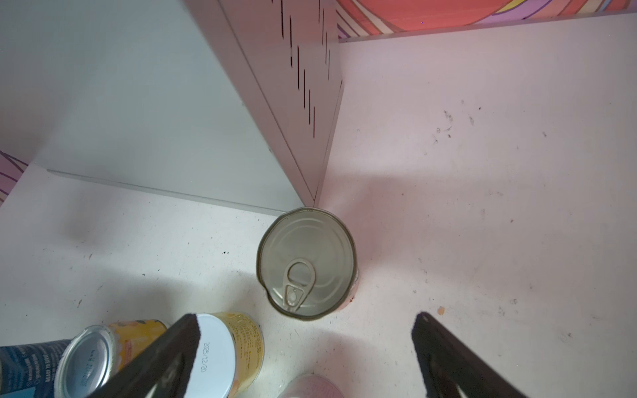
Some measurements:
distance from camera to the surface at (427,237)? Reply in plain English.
From the viewpoint of this photo, the surface at (427,237) is 24.5 centimeters away.

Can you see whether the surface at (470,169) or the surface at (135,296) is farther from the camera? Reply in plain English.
In this photo, of the surface at (470,169) and the surface at (135,296), the more distant one is the surface at (135,296).

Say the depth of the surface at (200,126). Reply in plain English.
From the viewpoint of this photo, the surface at (200,126) is 14.2 centimeters away.

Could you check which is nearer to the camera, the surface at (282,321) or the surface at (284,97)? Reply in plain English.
Depth-wise, of the surface at (282,321) and the surface at (284,97), the nearer is the surface at (284,97).

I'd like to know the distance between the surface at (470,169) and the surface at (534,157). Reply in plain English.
The distance of the surface at (470,169) from the surface at (534,157) is about 6.5 centimeters.

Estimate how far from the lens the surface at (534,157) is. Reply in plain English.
From where the picture was taken, the surface at (534,157) is about 25.1 centimeters away.

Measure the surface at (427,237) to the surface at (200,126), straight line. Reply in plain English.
Straight-line distance, the surface at (427,237) to the surface at (200,126): 24.1 centimeters.

